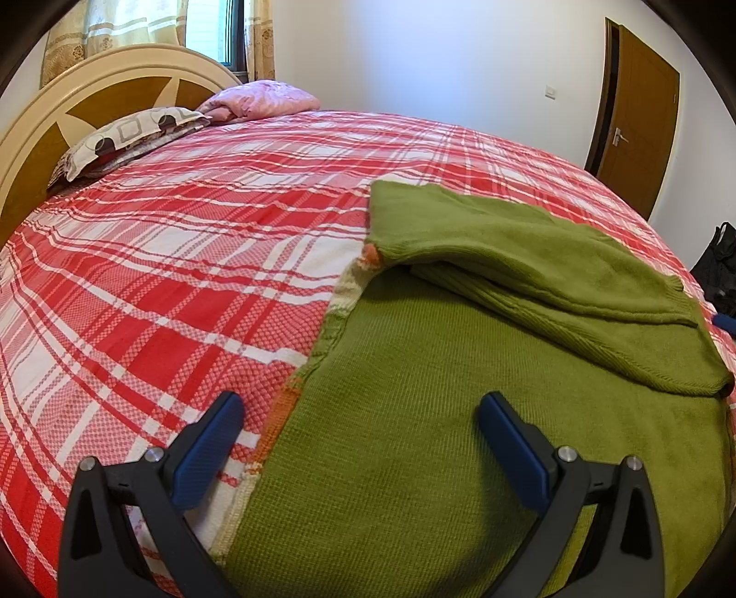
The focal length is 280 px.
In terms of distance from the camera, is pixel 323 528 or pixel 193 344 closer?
pixel 323 528

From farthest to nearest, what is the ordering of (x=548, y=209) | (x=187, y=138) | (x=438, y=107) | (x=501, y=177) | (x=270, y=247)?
(x=438, y=107)
(x=187, y=138)
(x=501, y=177)
(x=548, y=209)
(x=270, y=247)

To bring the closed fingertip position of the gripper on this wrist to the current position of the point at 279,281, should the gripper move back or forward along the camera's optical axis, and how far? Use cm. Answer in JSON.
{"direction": "forward", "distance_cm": 2.9}

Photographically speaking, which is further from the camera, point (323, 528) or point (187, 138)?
point (187, 138)

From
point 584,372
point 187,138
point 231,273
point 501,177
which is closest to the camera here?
point 584,372

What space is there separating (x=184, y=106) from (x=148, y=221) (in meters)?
1.296

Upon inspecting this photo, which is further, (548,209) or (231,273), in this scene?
(548,209)

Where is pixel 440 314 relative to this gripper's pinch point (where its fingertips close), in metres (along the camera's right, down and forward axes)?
(0.039, -0.035, 0.002)

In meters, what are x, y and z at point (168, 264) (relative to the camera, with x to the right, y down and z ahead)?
(-0.142, -0.037, 0.171)

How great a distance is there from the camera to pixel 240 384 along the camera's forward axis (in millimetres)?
107

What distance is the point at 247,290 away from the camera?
0.154m

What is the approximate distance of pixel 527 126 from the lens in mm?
1461

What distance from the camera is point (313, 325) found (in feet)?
0.431

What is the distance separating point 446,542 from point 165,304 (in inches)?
7.13

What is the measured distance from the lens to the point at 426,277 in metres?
0.147

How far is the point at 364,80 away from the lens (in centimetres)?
156.6

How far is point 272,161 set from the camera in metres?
0.374

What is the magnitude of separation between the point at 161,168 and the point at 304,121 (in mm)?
490

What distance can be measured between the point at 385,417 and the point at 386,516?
0.117 feet

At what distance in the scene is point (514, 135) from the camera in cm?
154.7

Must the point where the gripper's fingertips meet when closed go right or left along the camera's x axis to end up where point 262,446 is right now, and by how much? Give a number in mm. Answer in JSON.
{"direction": "left", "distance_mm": 33}

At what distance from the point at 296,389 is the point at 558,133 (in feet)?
7.969

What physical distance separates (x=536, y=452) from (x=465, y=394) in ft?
0.137

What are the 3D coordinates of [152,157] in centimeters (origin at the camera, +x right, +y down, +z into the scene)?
(-56.8, -43.0, 52.2)

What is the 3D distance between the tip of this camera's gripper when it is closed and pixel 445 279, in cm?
7.1

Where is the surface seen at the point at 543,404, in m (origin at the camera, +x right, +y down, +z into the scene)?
(0.080, 0.039, 0.100)

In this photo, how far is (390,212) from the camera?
18.3cm
